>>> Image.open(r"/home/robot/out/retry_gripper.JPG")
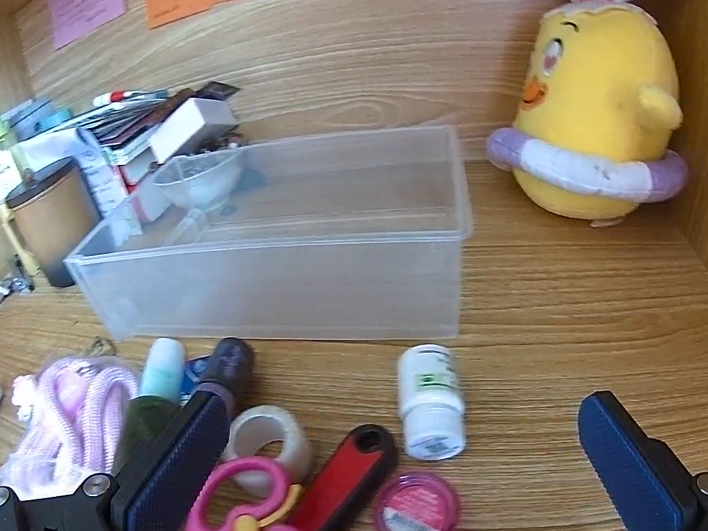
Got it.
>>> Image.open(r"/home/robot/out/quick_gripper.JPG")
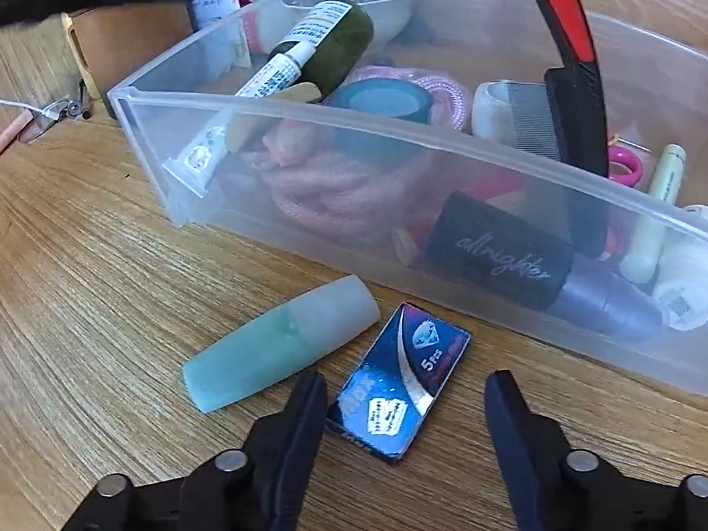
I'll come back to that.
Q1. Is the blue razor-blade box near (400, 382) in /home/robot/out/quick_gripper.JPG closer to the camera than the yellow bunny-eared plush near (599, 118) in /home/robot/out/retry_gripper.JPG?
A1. Yes

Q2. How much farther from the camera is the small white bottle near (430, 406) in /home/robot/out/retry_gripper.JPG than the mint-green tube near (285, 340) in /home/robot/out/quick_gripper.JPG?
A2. 4 cm

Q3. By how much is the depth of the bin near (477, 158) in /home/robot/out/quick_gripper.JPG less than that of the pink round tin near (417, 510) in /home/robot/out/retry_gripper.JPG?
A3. 6 cm

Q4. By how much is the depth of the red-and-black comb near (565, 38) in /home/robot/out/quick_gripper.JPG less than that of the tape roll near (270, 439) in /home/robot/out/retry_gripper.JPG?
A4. 3 cm

